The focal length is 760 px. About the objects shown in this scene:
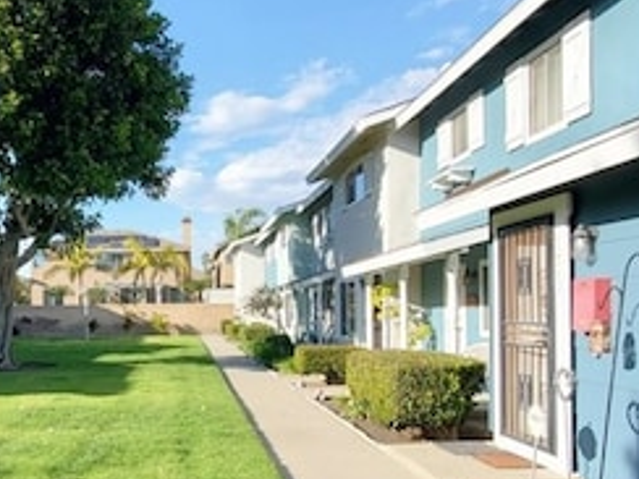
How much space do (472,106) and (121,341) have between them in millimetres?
28858

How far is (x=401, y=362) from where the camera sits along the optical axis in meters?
11.2

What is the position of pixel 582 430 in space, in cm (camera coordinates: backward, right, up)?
(-873, 257, -199)

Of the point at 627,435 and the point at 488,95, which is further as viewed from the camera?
the point at 488,95

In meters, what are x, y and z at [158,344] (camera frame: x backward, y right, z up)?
(-34.95, -7.55, -4.92)

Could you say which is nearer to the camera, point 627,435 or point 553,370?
point 627,435

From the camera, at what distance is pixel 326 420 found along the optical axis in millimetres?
12929

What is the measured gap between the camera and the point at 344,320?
2298 cm

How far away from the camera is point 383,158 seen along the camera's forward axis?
18.1 metres

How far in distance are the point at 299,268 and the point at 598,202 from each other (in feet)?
72.3

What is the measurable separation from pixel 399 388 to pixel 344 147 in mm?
9931

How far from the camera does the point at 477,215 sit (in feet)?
39.5

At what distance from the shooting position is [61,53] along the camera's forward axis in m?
17.3

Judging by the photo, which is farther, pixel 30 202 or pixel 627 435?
pixel 30 202

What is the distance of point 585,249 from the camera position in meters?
8.40

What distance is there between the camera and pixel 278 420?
12938 mm

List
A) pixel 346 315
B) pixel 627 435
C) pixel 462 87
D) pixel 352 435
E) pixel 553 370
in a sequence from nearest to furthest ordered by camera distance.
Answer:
1. pixel 627 435
2. pixel 553 370
3. pixel 352 435
4. pixel 462 87
5. pixel 346 315

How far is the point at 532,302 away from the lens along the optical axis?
9.90 metres

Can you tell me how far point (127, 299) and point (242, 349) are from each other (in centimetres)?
3308

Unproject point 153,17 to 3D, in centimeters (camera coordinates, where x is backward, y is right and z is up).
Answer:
(-1895, -420, 560)

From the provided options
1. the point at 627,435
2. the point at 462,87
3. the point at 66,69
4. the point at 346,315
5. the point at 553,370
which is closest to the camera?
the point at 627,435

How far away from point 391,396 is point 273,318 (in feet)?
89.6

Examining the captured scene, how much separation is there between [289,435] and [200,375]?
28.5 feet
